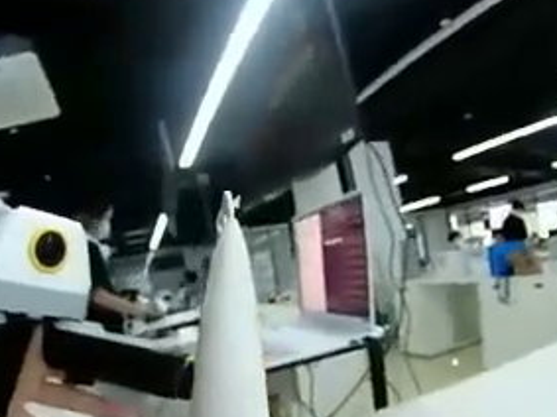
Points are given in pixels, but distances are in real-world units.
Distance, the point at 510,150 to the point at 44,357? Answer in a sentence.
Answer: Taking depth into account, the point at 510,150 and the point at 44,357 are 641.7 centimetres apart.
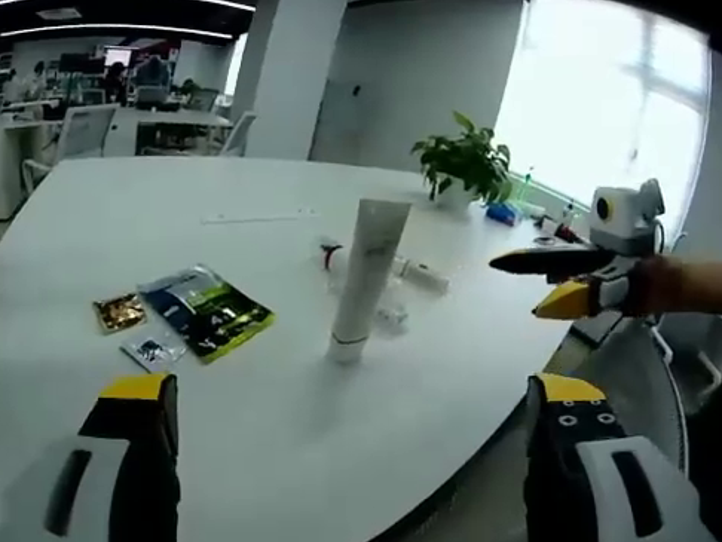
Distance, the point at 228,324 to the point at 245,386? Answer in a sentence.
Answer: Taking depth into account, the point at 228,324 and the point at 245,386 are 9.2 centimetres apart.
